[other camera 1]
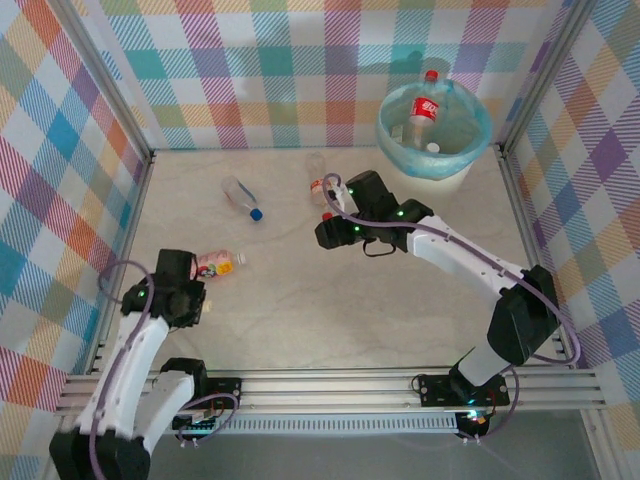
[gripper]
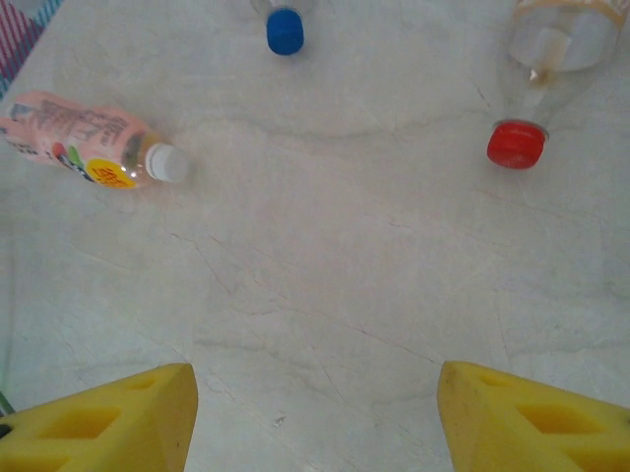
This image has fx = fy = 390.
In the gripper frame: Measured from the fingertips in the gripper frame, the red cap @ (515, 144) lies 11.9 centimetres to the right, 2.2 centimetres up and 16.0 centimetres forward.
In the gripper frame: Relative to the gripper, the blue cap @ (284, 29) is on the left.
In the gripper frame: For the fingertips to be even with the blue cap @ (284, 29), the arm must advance 28.0 centimetres.
